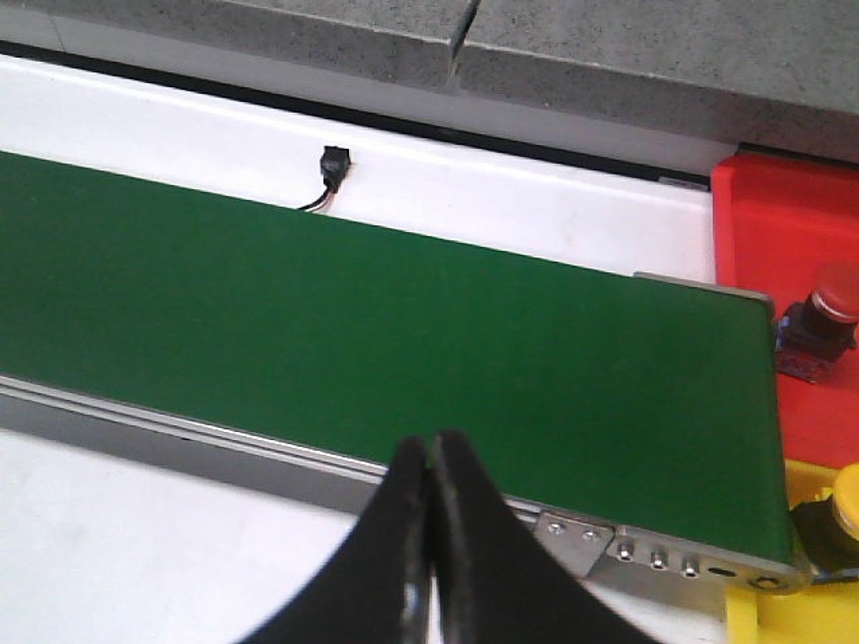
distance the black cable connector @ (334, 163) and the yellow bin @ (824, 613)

About 16.2in.

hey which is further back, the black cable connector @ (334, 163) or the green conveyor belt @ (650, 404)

The black cable connector.

